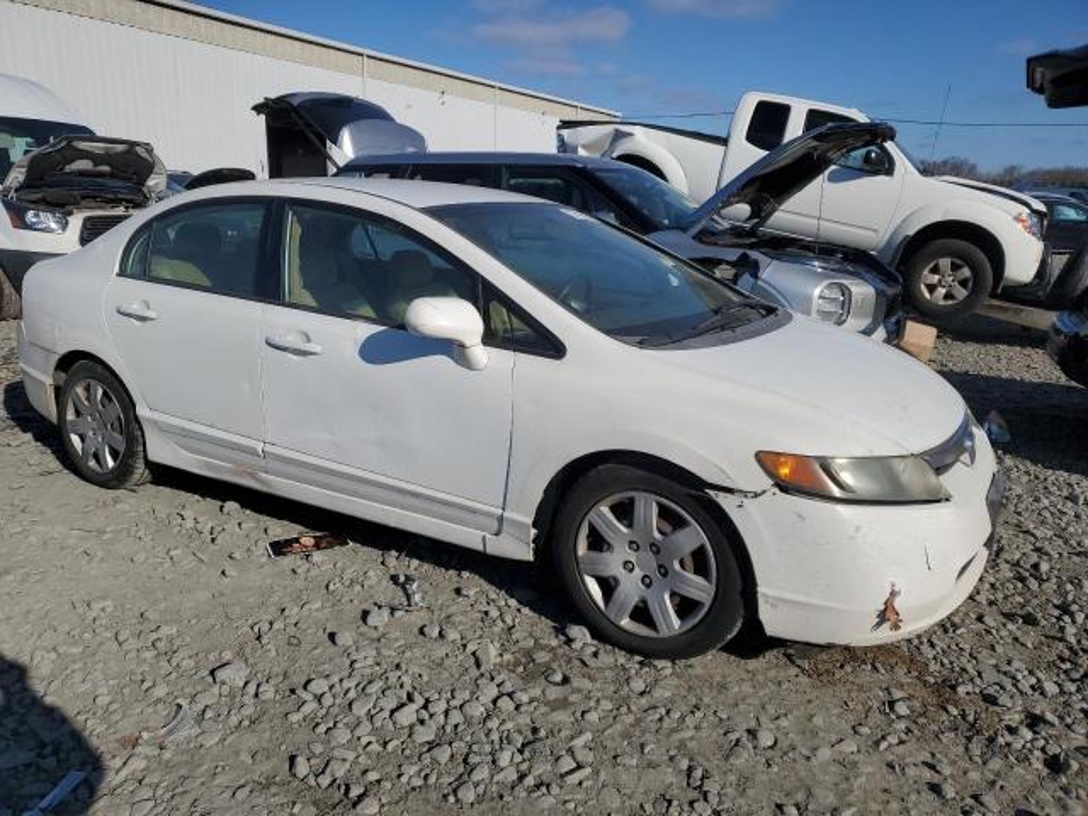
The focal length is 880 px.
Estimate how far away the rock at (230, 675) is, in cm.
287.5
